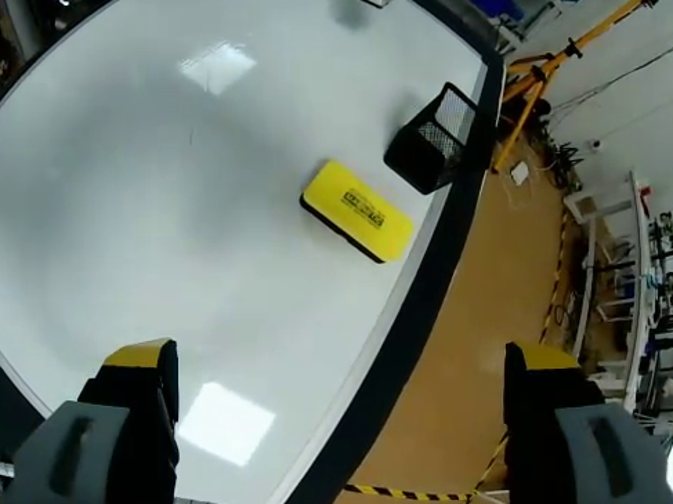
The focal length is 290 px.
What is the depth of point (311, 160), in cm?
29.7
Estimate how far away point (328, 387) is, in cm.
24.3
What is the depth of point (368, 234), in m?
0.272
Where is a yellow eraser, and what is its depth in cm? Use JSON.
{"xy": [342, 200], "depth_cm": 27.0}
